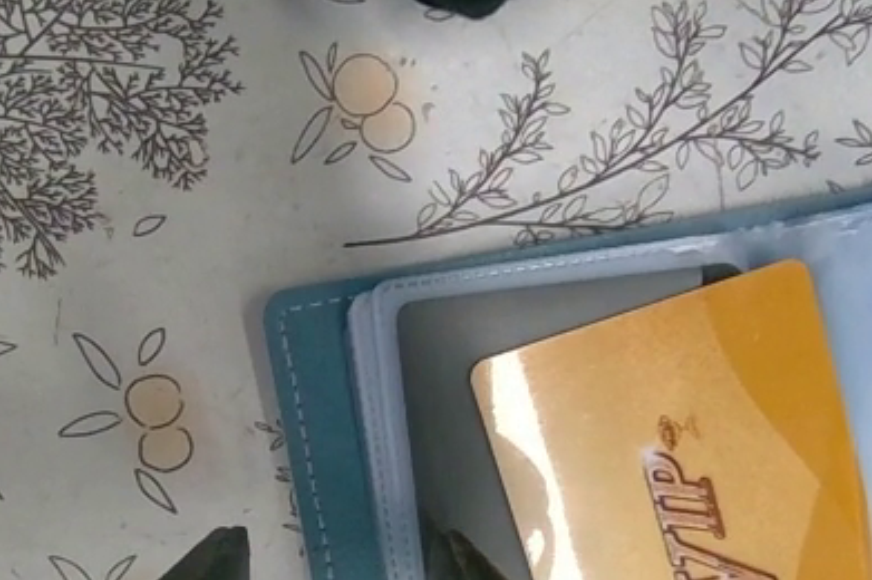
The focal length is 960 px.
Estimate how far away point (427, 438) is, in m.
0.147
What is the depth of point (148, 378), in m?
0.157
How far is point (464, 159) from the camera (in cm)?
15.4
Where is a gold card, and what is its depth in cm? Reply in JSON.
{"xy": [667, 424], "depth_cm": 14.5}
